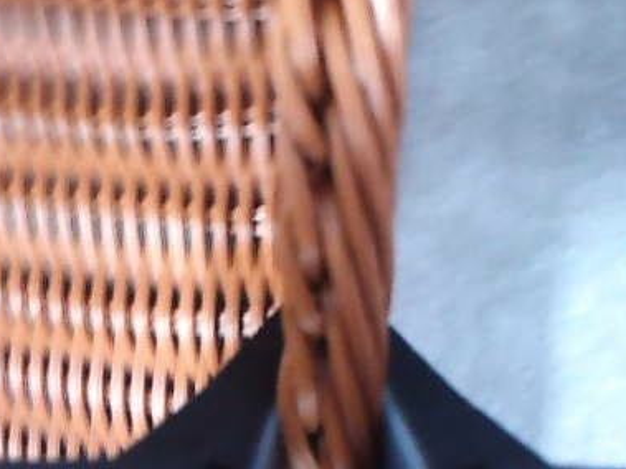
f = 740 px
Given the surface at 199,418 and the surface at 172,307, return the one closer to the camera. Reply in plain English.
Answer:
The surface at 199,418 is closer to the camera.
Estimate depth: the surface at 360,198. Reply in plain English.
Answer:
85 mm or so.
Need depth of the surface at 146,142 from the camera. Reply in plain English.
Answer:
151 mm, roughly.
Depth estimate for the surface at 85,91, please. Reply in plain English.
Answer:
Roughly 152 mm.
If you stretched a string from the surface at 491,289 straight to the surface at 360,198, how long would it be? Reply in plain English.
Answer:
roughly 75 mm
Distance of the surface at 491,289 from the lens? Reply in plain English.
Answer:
It's 152 mm away.
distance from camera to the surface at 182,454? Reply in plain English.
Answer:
Close to 83 mm.
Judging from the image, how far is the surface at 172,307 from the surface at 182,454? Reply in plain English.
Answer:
Roughly 80 mm.
